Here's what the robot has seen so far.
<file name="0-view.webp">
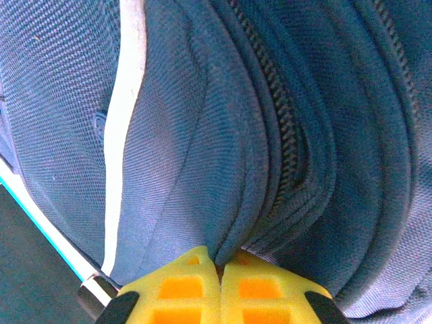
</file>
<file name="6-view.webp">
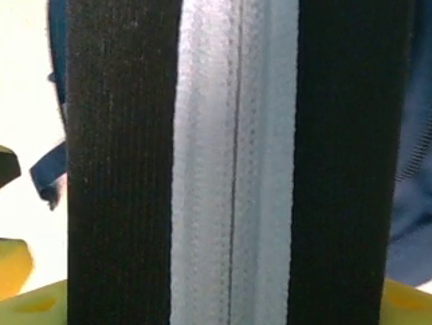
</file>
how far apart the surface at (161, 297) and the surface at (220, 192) 1.5 centimetres.
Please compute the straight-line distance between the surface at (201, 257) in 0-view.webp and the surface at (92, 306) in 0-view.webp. 50.8 centimetres.
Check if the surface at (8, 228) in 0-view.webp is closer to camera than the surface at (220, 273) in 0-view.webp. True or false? False.
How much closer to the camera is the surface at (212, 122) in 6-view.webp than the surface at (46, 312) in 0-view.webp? 54.3 centimetres.
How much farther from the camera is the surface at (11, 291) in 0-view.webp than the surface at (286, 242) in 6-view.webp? 51.5 centimetres.
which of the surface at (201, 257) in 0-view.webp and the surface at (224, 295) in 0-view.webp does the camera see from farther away The surface at (201, 257) in 0-view.webp.
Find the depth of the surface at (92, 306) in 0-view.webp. 47.7 centimetres.
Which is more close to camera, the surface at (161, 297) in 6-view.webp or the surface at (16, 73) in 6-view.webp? The surface at (161, 297) in 6-view.webp.
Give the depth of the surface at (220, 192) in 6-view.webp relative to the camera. 6.4 centimetres.
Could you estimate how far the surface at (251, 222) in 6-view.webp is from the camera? 6.5 centimetres.
